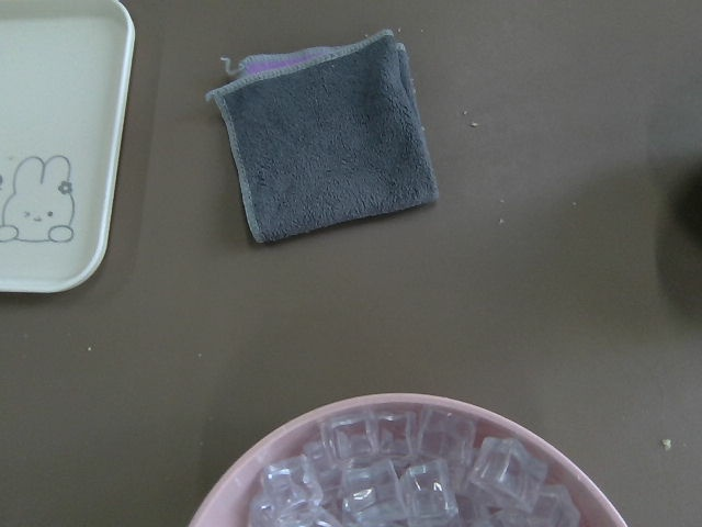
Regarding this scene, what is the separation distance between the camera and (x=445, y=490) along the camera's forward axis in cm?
23.6

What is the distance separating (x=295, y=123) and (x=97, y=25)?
0.589ft

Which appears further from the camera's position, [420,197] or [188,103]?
[188,103]

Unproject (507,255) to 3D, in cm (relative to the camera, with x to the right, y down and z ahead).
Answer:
(9.8, -0.4, 32.0)

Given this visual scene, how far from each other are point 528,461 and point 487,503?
0.030 m

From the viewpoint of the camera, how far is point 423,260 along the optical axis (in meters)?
0.324

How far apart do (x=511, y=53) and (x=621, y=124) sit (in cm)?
8.6

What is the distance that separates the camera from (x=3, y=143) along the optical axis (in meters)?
0.369

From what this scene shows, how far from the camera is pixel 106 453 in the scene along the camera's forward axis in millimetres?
321

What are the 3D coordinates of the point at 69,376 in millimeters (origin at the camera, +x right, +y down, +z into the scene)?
(-186, 75, 333)

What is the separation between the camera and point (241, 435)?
31.5 centimetres

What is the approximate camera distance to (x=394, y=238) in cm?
32.9

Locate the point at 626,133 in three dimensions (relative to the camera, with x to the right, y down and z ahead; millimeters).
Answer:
(177, -83, 326)

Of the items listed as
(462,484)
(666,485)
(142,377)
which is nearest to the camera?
(462,484)

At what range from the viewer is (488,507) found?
0.230 meters

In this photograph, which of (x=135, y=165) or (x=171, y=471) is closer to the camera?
(x=171, y=471)

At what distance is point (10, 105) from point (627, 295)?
1.468ft

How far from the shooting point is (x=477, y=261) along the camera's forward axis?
32.1 cm

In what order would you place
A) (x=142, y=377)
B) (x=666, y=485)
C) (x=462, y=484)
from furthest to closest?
(x=142, y=377)
(x=666, y=485)
(x=462, y=484)

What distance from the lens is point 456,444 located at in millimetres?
229

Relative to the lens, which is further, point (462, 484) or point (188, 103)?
point (188, 103)

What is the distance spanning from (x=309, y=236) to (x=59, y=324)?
0.179 metres

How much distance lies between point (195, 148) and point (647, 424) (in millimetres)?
335
